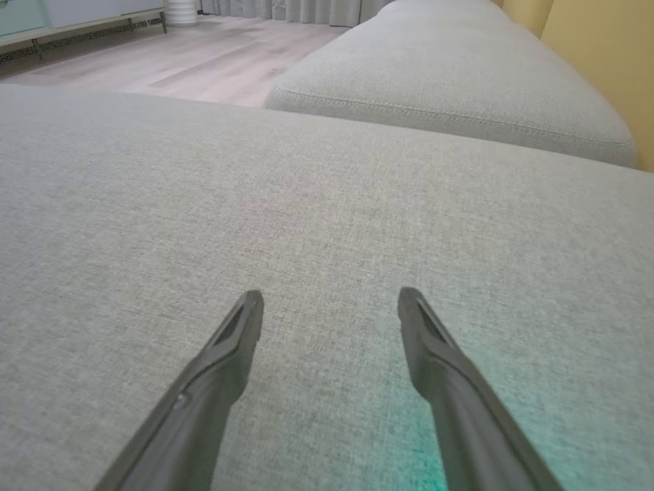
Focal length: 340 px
**Which is at less depth: the spot at pixel column 174, row 401 or the spot at pixel column 627, row 152?**
The nearer one is the spot at pixel column 174, row 401.

**I'd like the distance from the camera to the spot at pixel column 586, row 58.**
Its depth is about 77.9 centimeters.

**Estimate how far from the lens the spot at pixel column 216, row 403 is.**
Looks like 7.0 centimeters.

**Which one's further back, the spot at pixel column 332, row 446 or the spot at pixel column 257, row 170?**
Farther: the spot at pixel column 257, row 170

